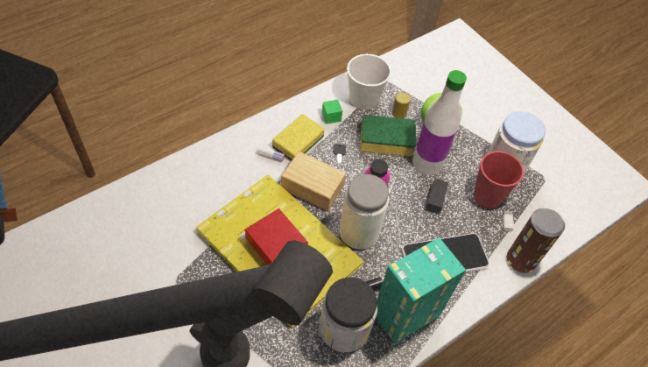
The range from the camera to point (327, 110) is 120.1 centimeters.
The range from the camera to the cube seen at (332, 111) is 120.0 centimeters.
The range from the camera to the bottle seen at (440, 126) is 105.2 centimeters.
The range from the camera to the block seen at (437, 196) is 110.9 centimeters.
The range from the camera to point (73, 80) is 227.0 centimeters.
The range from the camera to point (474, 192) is 113.8 centimeters.
